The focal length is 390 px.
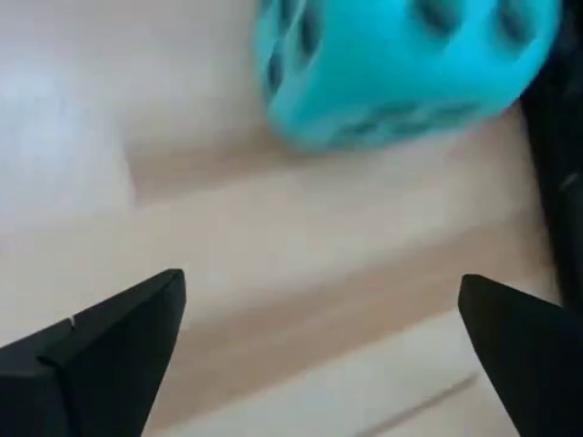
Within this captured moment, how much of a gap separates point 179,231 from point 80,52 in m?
0.07

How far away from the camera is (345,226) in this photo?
182 millimetres

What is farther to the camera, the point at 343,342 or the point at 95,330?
the point at 343,342

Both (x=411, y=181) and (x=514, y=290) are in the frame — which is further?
(x=411, y=181)

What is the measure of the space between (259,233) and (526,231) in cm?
15.6

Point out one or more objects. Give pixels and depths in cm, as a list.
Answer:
- teal dotted dice [408, 61]: 10.4 cm

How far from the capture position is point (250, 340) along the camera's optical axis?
164mm

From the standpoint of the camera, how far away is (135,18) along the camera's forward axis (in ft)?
0.50

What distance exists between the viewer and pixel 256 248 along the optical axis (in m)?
0.17

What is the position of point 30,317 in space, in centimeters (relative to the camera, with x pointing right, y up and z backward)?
(-9.1, -3.5, -13.6)

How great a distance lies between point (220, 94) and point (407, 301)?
0.13 metres

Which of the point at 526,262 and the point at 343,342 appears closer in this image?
the point at 343,342

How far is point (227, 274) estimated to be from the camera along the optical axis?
0.530 feet

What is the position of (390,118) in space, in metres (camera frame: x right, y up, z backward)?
(0.033, 0.033, -0.131)

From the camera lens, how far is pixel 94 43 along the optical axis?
14.6 centimetres

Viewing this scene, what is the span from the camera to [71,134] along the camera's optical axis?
0.14 metres

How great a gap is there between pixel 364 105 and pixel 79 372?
0.10 m

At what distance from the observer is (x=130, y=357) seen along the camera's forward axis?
0.254 ft
